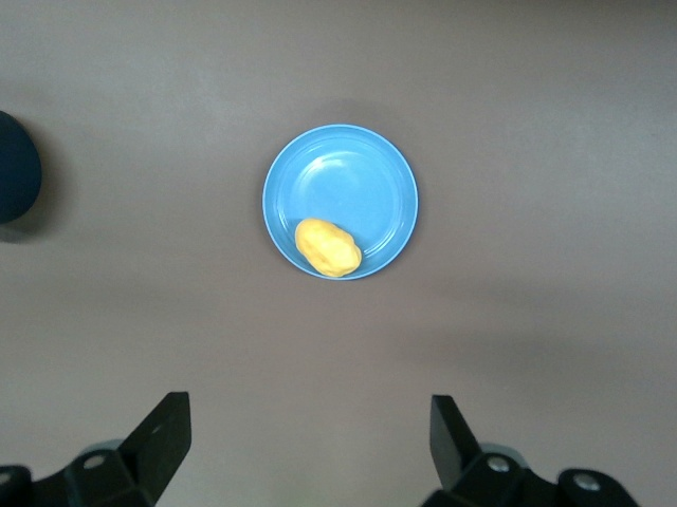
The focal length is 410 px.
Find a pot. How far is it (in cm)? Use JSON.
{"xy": [16, 168], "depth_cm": 52.0}
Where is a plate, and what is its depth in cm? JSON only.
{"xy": [360, 180], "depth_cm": 53.3}
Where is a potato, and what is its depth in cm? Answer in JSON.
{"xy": [326, 248], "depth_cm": 50.5}
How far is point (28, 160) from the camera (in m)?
0.541
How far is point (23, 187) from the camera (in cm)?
53.9
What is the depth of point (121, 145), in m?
0.551
